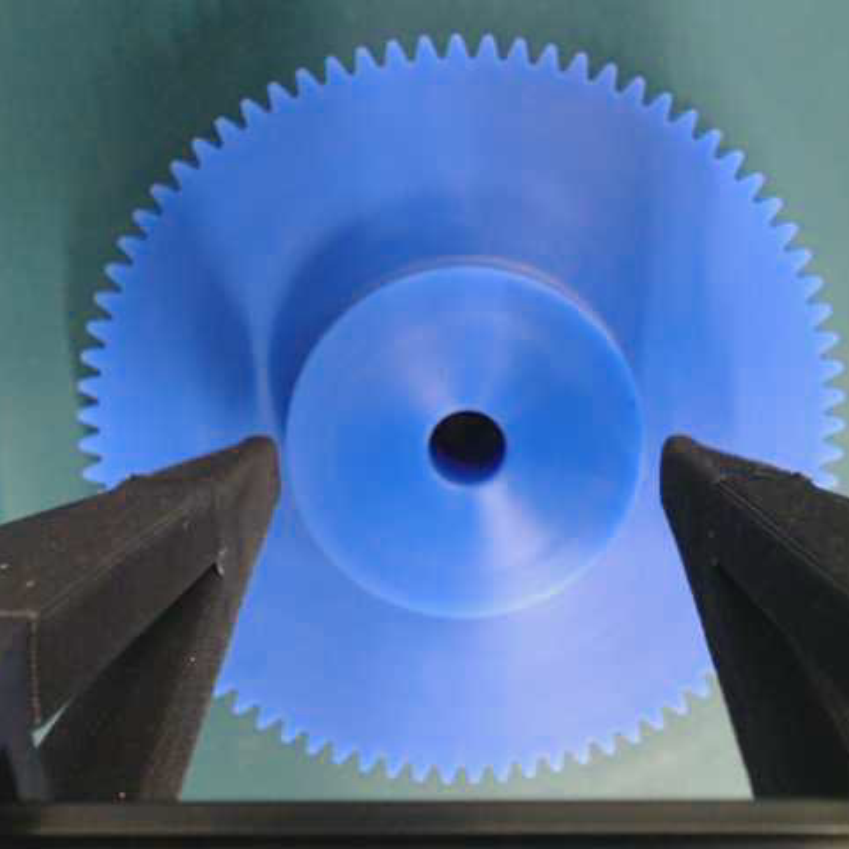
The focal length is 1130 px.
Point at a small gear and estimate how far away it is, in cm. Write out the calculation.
Position in the image: (458, 416)
Edges: (278, 85), (662, 715)
Apparent span = sqrt((662 - 278)**2 + (715 - 85)**2) = 738 px
Actual span ~ 11.4 cm
Depth = focal length * actual span / apparent span = 1130 * 11.4 / 738 = 17.5 cm
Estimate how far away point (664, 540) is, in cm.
17.1
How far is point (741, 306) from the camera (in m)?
0.16
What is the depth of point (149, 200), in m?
0.17
